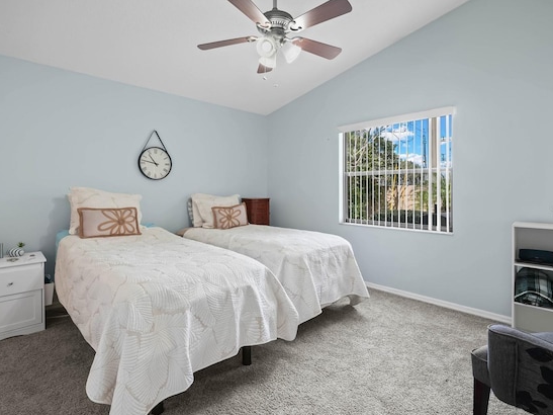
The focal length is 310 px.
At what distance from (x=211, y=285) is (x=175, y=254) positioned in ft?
2.09

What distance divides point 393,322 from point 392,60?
2807mm

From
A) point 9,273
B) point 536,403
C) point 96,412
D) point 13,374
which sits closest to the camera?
point 536,403

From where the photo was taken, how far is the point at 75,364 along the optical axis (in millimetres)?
2073

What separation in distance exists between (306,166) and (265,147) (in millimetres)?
945

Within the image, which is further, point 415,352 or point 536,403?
point 415,352

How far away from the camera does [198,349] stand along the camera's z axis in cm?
167

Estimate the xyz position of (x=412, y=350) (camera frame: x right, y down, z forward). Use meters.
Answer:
(1.01, 1.06, 2.34)

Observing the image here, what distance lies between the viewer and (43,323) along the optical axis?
259 centimetres

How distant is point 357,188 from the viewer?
4011mm

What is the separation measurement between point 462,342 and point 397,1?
297cm

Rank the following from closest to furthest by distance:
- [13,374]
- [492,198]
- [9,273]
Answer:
[13,374], [9,273], [492,198]

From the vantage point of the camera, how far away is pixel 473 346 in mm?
2396

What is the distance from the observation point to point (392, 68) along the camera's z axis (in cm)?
357

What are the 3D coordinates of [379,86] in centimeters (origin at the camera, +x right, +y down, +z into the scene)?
(120, -141, 368)

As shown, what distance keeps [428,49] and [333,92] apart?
117 centimetres

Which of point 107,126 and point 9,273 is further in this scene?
point 107,126

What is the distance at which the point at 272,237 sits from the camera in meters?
3.10

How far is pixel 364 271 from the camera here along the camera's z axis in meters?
3.91

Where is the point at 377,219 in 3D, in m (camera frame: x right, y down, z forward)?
(1.22, 0.14, 3.83)

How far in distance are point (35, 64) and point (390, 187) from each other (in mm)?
3926

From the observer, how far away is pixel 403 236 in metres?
3.56

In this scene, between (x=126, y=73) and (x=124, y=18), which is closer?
(x=124, y=18)
